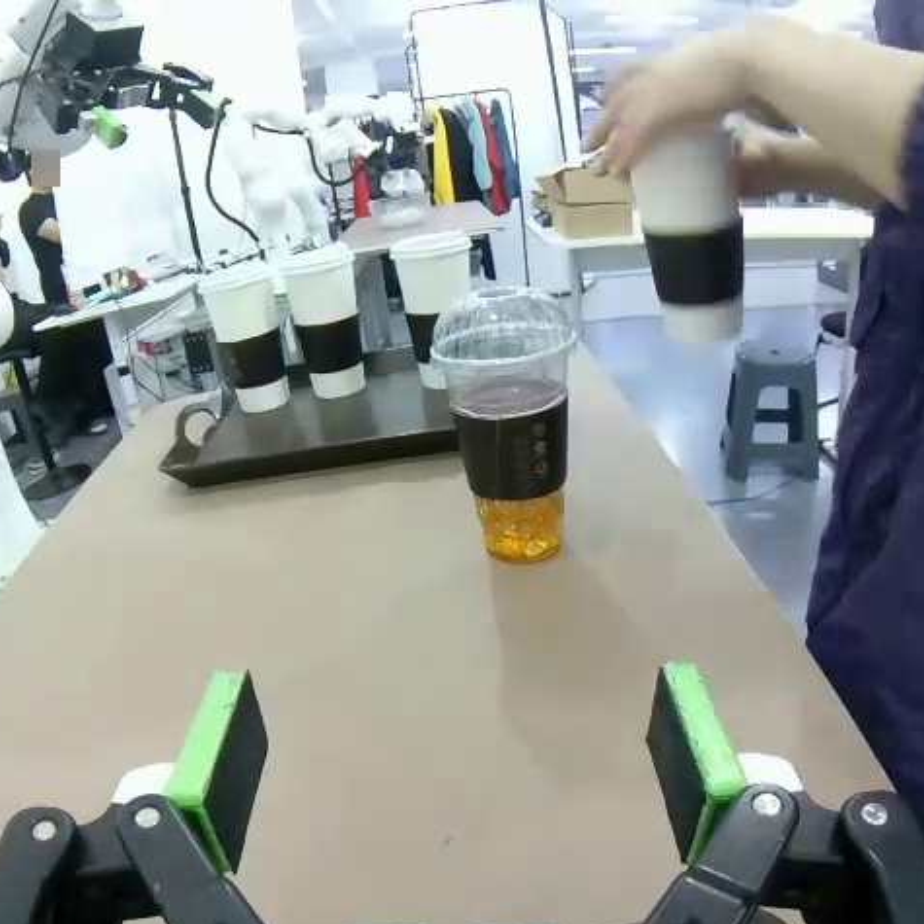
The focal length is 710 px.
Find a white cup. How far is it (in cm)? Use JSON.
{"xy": [432, 263], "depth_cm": 70.5}
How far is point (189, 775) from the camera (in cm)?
10.1
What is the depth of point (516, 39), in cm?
435.9
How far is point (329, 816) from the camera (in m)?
0.304
